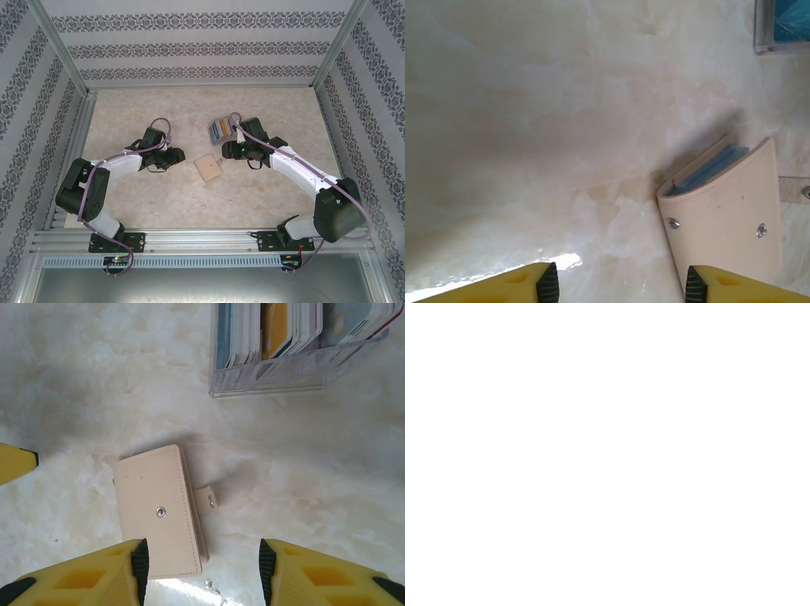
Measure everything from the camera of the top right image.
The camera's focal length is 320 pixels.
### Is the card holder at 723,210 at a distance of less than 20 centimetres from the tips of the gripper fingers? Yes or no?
Yes.

